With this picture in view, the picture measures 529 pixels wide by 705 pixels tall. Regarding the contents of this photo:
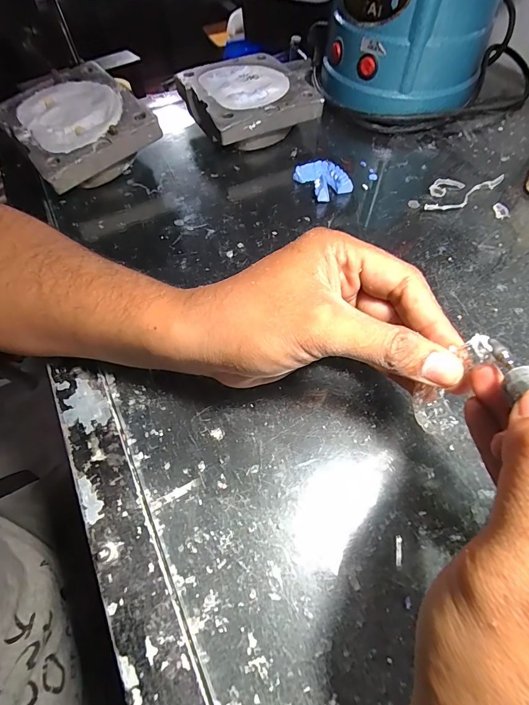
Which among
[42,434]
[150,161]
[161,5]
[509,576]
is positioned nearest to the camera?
[509,576]

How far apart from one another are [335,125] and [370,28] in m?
0.089

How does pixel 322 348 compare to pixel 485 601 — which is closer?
pixel 485 601

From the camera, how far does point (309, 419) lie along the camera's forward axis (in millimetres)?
224

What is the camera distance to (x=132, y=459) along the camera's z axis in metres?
0.214

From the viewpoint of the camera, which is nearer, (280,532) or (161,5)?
(280,532)

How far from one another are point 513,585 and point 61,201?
1.331ft

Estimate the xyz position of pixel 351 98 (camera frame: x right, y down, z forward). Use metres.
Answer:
(0.095, -0.278, 0.389)

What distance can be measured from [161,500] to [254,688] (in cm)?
9.6

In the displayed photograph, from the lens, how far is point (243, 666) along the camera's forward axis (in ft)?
0.534

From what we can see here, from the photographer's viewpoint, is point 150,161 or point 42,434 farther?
point 42,434

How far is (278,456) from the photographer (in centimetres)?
21.2

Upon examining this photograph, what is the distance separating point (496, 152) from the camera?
0.371 m

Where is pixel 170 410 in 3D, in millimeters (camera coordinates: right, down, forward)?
(-60, 37, 229)

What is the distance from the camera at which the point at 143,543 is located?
0.191m

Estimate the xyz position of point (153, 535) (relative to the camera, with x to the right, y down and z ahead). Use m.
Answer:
(-0.060, 0.099, 0.193)

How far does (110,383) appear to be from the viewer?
240 mm

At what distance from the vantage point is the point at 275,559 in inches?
7.27

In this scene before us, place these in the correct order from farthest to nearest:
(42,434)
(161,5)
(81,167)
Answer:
(42,434) → (161,5) → (81,167)

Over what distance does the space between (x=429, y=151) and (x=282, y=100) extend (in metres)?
0.161

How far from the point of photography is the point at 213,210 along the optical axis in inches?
12.97

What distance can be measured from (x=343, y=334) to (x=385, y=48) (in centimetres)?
35.0

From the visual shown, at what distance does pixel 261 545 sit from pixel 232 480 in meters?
0.037
